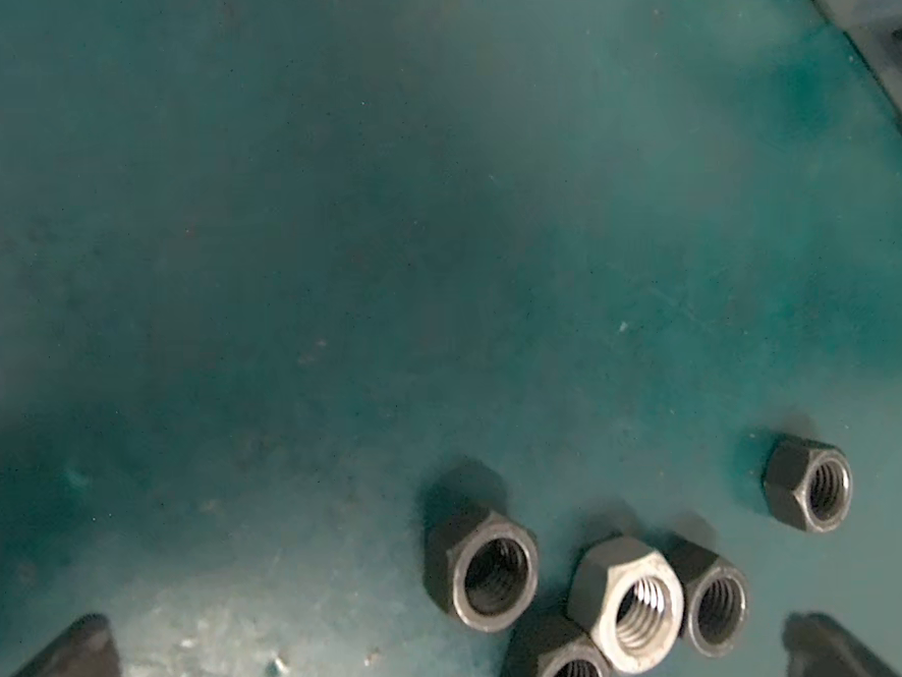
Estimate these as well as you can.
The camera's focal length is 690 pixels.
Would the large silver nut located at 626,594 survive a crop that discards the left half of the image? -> Yes
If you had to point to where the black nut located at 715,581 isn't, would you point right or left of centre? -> Left
